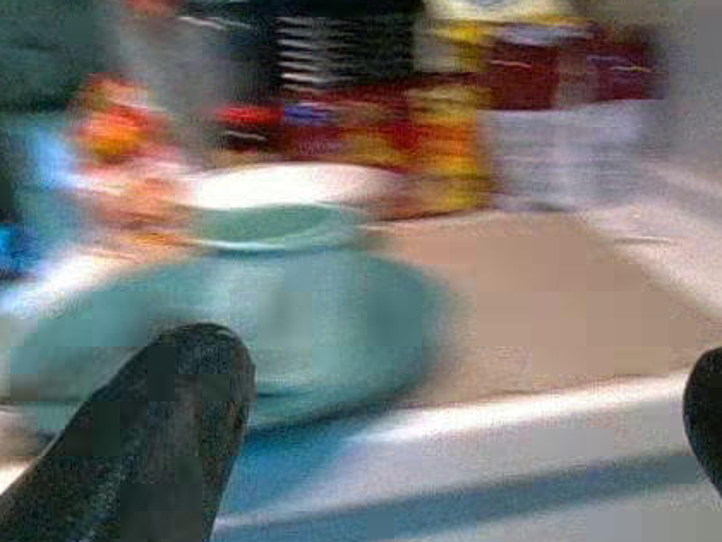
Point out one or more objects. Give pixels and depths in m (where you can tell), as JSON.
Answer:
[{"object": "plate", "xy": [373, 338], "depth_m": 0.373}, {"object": "bowl", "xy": [287, 184]}, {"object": "cup", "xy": [276, 259], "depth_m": 0.320}]

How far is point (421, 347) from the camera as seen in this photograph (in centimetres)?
33.5

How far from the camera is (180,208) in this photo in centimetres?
62.4

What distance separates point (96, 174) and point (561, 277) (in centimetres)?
39.3

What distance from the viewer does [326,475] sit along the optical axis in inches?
11.85

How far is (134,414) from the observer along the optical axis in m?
0.074

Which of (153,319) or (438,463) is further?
(153,319)

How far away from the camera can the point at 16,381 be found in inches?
13.62

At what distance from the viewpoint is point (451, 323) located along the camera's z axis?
0.414 meters

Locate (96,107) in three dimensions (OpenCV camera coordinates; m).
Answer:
(-0.224, -0.138, 0.620)

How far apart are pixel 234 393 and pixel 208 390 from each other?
1.0 cm

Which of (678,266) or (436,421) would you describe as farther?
(678,266)

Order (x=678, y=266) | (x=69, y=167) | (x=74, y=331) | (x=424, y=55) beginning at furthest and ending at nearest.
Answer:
1. (x=424, y=55)
2. (x=69, y=167)
3. (x=678, y=266)
4. (x=74, y=331)

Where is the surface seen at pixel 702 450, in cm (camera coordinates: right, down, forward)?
(4.9, 2.6, 9.4)

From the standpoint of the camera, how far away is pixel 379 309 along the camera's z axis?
39.7 centimetres

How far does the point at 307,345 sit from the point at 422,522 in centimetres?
10.4

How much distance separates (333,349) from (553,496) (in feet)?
0.442

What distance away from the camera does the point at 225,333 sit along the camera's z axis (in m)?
0.099
